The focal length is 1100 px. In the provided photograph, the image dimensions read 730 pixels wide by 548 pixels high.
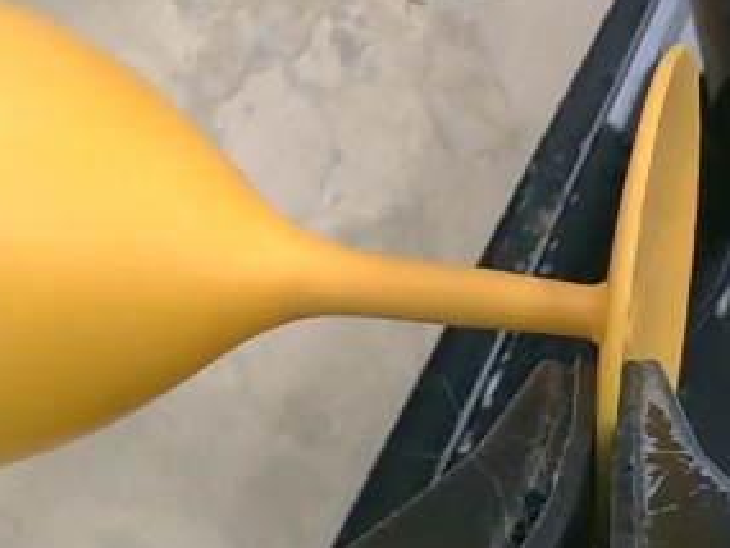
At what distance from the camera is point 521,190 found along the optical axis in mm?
488

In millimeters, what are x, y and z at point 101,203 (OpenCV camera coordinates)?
(-32, -9, 153)

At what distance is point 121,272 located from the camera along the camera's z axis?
0.153 m

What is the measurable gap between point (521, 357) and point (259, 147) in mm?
129

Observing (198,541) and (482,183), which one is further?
(482,183)

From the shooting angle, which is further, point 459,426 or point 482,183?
point 482,183

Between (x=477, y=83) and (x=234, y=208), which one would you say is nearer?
(x=234, y=208)

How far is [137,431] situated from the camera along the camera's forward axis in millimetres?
370

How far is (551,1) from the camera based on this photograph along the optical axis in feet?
1.871

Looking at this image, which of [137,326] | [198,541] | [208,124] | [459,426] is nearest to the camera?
[137,326]

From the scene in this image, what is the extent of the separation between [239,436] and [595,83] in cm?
27.1

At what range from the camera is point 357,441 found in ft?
1.292

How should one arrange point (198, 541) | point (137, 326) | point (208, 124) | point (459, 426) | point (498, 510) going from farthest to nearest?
point (208, 124) → point (459, 426) → point (198, 541) → point (137, 326) → point (498, 510)

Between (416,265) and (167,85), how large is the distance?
0.309m

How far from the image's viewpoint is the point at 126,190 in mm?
155

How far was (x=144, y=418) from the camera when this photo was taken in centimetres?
37.3

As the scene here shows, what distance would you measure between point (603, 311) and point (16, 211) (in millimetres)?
74

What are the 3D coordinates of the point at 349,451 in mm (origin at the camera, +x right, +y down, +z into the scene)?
(-3, 60, 390)

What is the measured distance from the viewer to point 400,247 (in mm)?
446

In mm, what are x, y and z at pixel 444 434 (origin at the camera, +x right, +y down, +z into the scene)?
(30, 57, 407)

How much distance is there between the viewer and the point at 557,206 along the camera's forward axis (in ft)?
1.607

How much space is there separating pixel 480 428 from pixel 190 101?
0.166 m
